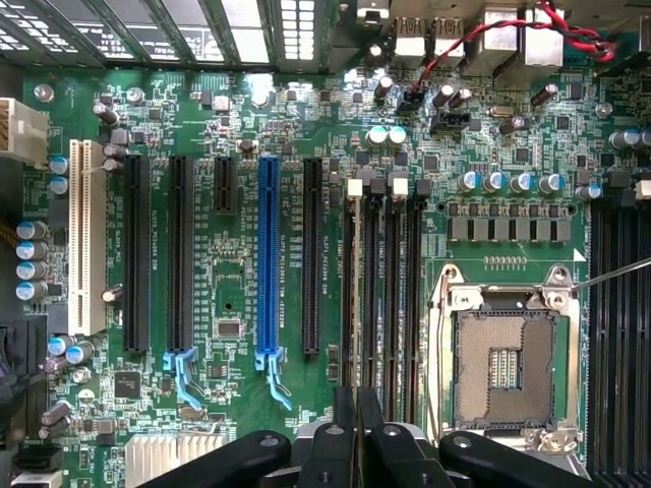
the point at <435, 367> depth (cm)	19.7
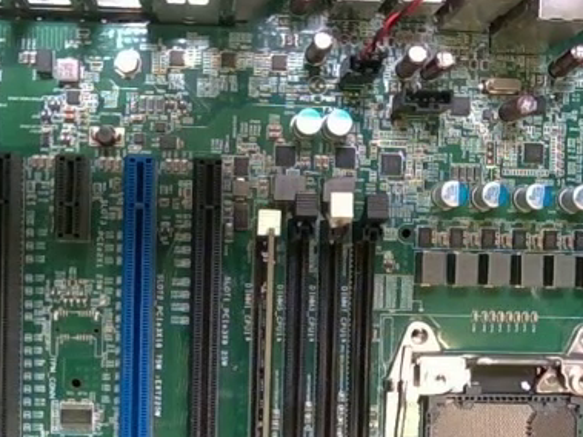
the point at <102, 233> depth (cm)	18.5
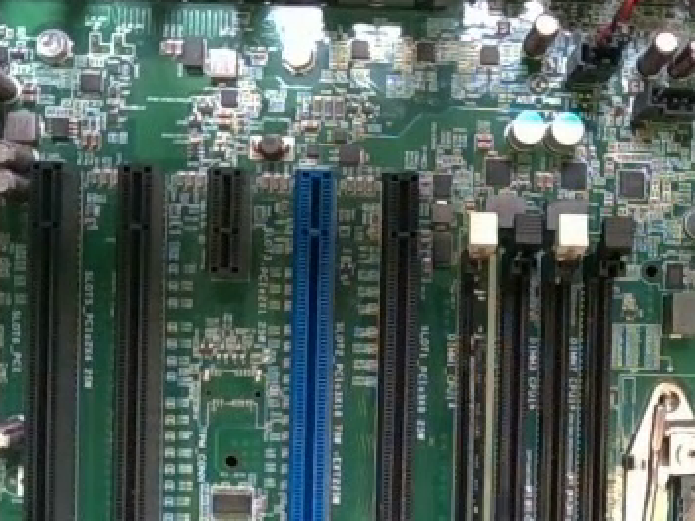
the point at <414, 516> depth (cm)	18.6
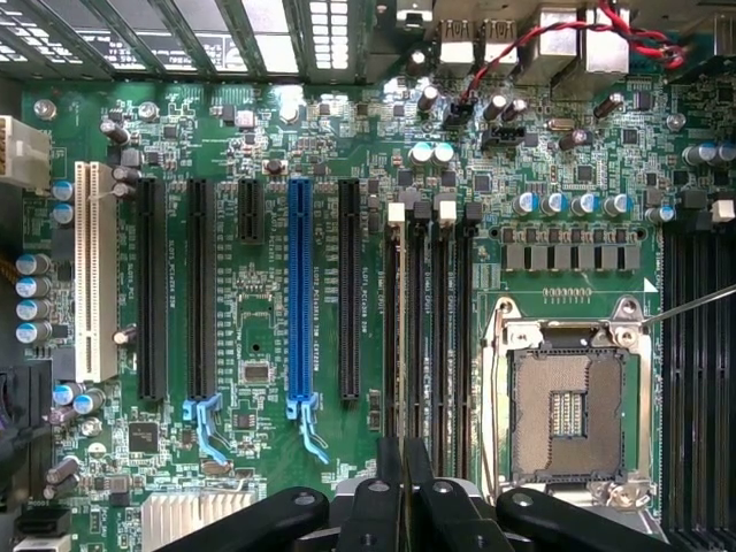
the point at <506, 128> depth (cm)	18.9
